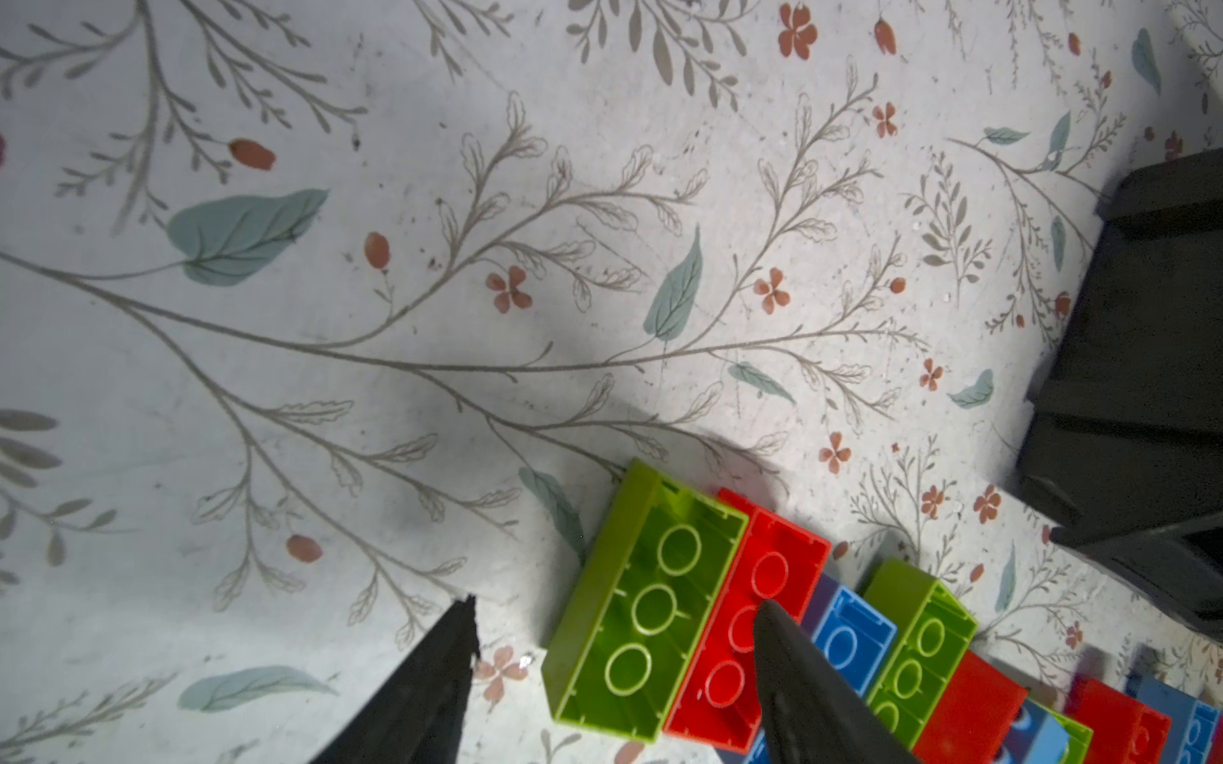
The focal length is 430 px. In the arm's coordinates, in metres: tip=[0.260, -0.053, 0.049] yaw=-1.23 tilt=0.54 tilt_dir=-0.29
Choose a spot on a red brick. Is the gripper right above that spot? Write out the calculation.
Red brick: at (781, 561)
Going straight down, the gripper lands at: (586, 580)
Error right in the image ≈ 0.058 m
Error up in the image ≈ -0.001 m
Image right, in the arm's axes = (cos(yaw), sin(yaw)) = (cos(-1.23), sin(-1.23)) = (0.334, -0.942)
Image up, in the arm's axes = (-sin(yaw), cos(yaw)) = (0.942, 0.334)
Move = error right · image right + error up · image up = 0.058 · (0.334, -0.942) + (-0.001) · (0.942, 0.334) = (0.018, -0.055) m
Goal = tip + move = (0.260, -0.053) + (0.018, -0.055) = (0.278, -0.108) m
Distance to move = √(0.018² + (-0.055)²) = 0.058 m
Lined up (within 0.02 m)? 0.058 ≥ 0.02, so no
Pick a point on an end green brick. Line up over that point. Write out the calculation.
End green brick: at (636, 608)
Going straight down, the gripper lands at: (586, 580)
Error right in the image ≈ 0.014 m
Error up in the image ≈ -0.009 m
Image right, in the arm's axes = (cos(yaw), sin(yaw)) = (cos(-1.23), sin(-1.23)) = (0.334, -0.942)
Image up, in the arm's axes = (-sin(yaw), cos(yaw)) = (0.942, 0.334)
Move = error right · image right + error up · image up = 0.014 · (0.334, -0.942) + (-0.009) · (0.942, 0.334) = (-0.004, -0.016) m
Goal = tip + move = (0.260, -0.053) + (-0.004, -0.016) = (0.256, -0.069) m
Distance to move = √((-0.004)² + (-0.016)²) = 0.016 m
Already lined up (within 0.02 m)? 0.016 < 0.02, so yes
